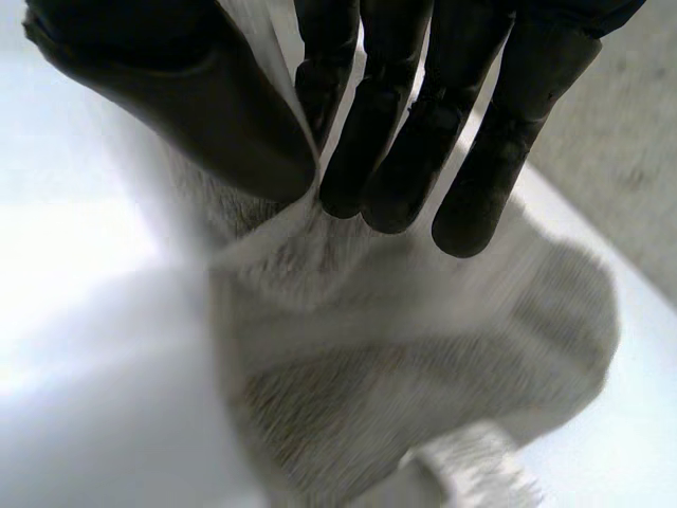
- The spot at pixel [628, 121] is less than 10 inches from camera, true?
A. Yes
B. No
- B
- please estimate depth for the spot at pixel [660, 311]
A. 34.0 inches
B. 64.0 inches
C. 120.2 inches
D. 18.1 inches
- D
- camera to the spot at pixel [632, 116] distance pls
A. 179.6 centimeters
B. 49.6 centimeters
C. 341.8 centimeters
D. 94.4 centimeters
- B
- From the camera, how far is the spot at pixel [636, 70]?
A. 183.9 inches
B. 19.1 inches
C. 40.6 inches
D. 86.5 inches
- B
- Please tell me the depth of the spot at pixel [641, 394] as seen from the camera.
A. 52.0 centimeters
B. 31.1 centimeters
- B
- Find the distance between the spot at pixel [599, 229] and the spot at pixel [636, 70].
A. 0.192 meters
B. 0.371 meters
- A
